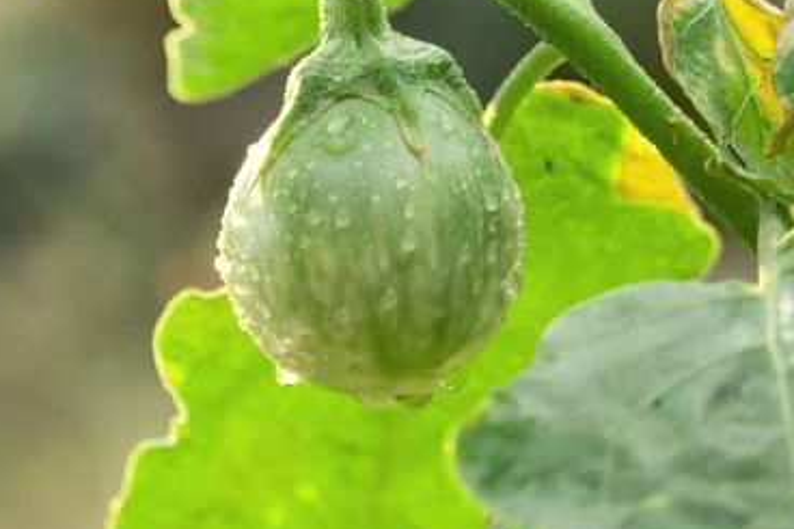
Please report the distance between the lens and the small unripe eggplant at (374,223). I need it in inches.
15.0
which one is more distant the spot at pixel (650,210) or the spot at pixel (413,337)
spot at pixel (650,210)
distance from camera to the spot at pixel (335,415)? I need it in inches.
18.1
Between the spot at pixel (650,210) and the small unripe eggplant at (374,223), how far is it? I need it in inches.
3.5
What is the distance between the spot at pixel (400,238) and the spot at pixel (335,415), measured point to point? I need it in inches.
3.4
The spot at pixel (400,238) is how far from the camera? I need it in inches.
14.9
